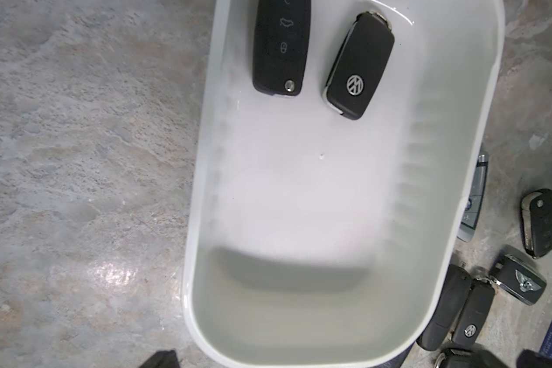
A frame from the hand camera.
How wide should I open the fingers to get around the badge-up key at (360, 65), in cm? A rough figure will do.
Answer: 3 centimeters
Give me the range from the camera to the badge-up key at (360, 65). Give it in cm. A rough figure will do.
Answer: 20 centimeters
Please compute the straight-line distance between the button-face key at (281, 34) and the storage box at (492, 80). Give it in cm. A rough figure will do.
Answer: 13 centimeters
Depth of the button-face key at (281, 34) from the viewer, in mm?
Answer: 183 millimeters
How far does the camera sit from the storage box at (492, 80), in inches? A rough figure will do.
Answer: 7 inches
